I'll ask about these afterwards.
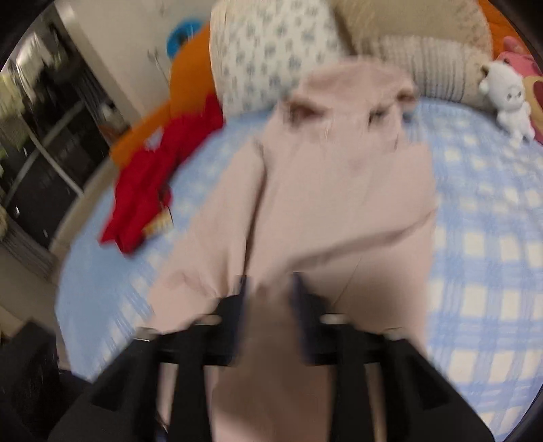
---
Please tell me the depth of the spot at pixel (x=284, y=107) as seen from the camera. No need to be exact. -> 36 centimetres
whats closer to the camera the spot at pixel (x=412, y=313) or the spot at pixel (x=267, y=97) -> the spot at pixel (x=412, y=313)
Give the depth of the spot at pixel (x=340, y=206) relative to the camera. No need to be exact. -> 21 centimetres
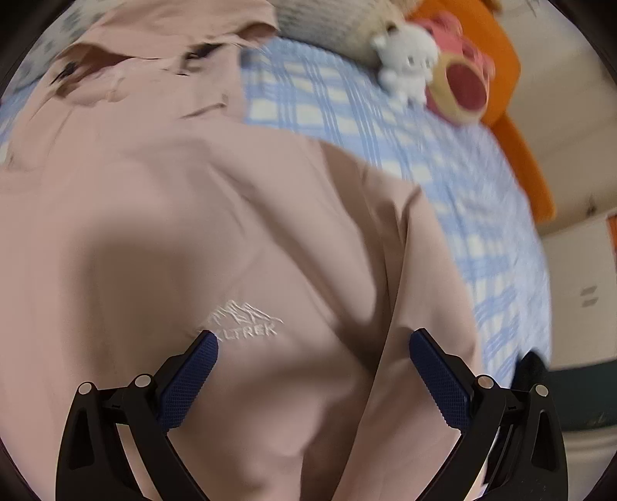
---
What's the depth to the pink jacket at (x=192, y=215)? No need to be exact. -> 12 centimetres
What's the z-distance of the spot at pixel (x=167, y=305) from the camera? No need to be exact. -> 10 centimetres
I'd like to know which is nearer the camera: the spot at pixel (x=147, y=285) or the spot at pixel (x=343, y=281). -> the spot at pixel (x=147, y=285)
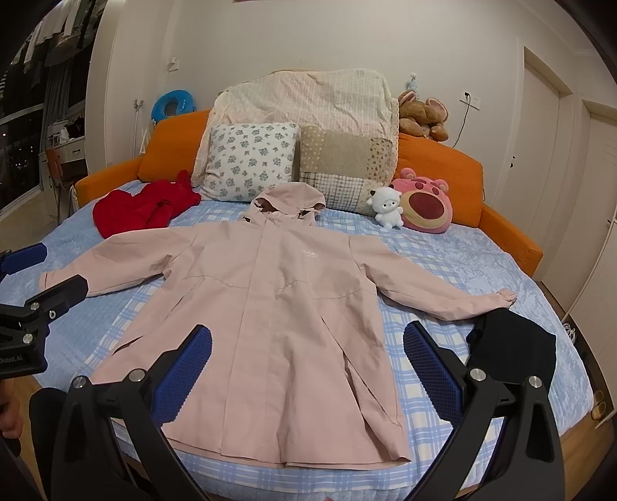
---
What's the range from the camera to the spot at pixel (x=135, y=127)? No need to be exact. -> 118 centimetres
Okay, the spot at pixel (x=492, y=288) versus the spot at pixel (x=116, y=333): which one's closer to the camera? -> the spot at pixel (x=116, y=333)
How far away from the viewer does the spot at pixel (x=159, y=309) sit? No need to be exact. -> 41 centimetres
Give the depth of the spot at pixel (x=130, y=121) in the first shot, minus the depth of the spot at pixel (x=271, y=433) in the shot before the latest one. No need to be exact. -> 102 centimetres
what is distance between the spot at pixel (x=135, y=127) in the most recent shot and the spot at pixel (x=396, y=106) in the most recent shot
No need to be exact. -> 171 centimetres
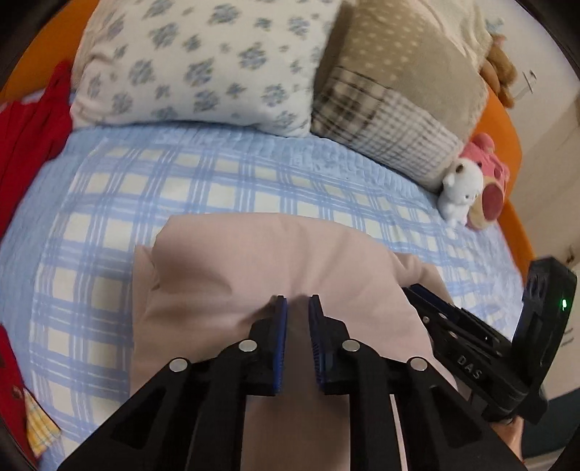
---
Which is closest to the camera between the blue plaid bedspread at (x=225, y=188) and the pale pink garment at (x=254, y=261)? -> the pale pink garment
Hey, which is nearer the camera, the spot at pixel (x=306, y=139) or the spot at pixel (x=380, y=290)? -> the spot at pixel (x=380, y=290)
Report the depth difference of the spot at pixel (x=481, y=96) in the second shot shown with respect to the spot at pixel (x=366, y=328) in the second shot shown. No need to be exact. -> 22 centimetres
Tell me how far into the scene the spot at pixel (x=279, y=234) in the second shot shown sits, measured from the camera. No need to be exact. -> 13 centimetres
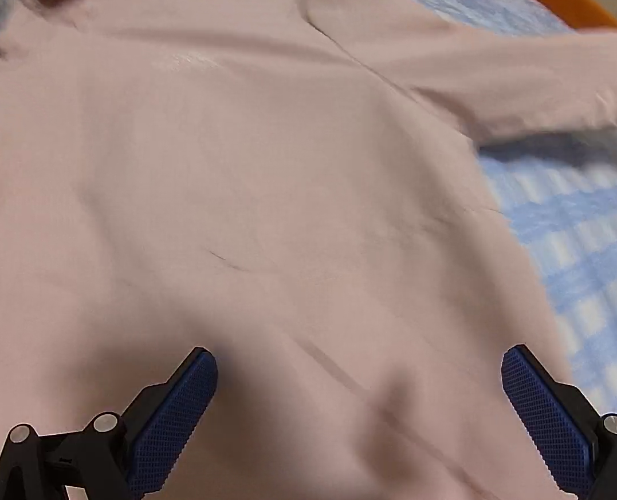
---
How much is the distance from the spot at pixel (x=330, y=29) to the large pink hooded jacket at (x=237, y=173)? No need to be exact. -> 15 centimetres
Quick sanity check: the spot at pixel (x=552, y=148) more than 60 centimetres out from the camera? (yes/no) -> no
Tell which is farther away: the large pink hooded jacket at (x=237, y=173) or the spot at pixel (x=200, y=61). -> the spot at pixel (x=200, y=61)
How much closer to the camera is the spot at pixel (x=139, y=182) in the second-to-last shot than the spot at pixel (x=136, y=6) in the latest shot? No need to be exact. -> 7 centimetres
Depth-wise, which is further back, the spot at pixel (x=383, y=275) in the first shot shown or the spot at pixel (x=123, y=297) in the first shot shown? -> the spot at pixel (x=123, y=297) in the first shot shown
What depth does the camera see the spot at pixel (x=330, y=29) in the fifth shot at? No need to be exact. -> 24 centimetres
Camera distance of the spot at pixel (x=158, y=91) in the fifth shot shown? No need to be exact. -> 21 centimetres
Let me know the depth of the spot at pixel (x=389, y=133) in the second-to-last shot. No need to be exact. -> 33 centimetres
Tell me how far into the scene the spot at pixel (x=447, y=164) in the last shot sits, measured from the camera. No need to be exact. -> 19 centimetres
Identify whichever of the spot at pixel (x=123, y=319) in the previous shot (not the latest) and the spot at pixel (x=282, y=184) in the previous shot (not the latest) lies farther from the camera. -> the spot at pixel (x=282, y=184) in the previous shot (not the latest)
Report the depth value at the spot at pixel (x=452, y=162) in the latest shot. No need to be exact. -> 19 centimetres
